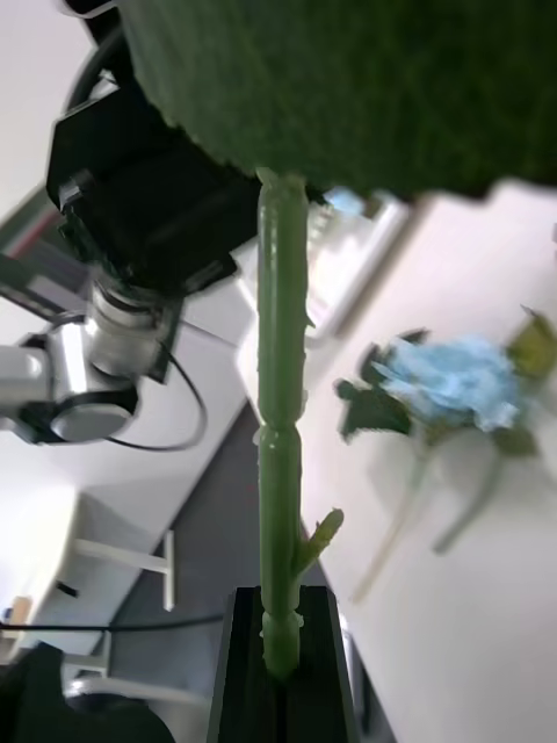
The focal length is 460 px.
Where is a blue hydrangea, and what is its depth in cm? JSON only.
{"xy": [469, 377], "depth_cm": 36.1}
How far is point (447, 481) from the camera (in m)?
0.431
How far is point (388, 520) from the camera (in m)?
0.477
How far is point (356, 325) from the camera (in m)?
0.683
